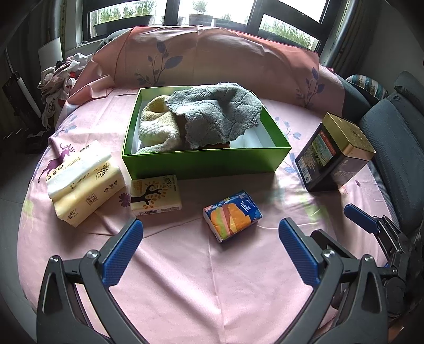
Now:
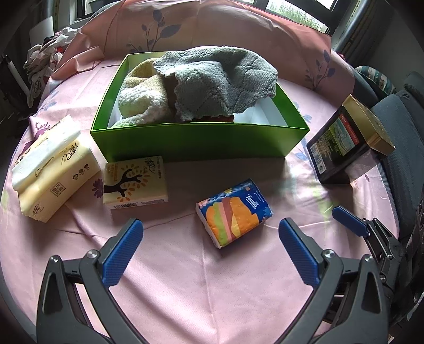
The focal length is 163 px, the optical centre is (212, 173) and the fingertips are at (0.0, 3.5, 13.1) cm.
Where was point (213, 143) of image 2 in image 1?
[214, 164]
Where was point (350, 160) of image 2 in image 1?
[330, 169]
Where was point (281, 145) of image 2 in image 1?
[269, 162]
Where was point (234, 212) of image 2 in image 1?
[231, 215]
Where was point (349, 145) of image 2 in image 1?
[328, 156]
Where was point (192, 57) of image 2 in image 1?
[195, 96]
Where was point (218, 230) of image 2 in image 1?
[219, 227]
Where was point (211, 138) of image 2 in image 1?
[213, 160]
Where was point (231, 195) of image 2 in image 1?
[229, 202]
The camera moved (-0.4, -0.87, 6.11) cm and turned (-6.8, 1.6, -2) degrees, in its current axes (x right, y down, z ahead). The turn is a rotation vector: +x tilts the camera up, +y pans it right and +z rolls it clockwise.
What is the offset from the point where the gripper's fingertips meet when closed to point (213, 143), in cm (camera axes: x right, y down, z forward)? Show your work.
Same point in image 1: (214, 164)
Lens distortion: small
Without the rotation = (214, 164) rotated by (6.8, -1.6, 2) degrees = (210, 144)
Shift in x = 210 - 213 = -3 px, too small to triangulate
Depth by eye ~ 18.6 cm
Right of the camera = (x - centre x) * depth / focal length = (213 - 212) * 18.6 / 163 = 0.1 cm
Down from the camera = (y - centre y) * depth / focal length = (143 - 173) * 18.6 / 163 = -3.4 cm
Offset = (right, down, depth) - fingertips = (0.1, -3.4, 18.6) - (0.0, 3.5, 13.1) = (0.1, -6.9, 5.5) cm
Between the fingers? no
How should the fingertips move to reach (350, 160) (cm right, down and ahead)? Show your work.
Same point in image 1: (330, 169)
Lens distortion: too large to triangulate
Depth by eye ~ 18.4 cm
Right of the camera ~ 21.4 cm
Down from the camera ~ -2.0 cm
Offset = (right, down, depth) - fingertips = (21.4, -2.0, 18.4) - (0.0, 3.5, 13.1) = (21.4, -5.5, 5.3) cm
Between the fingers? no
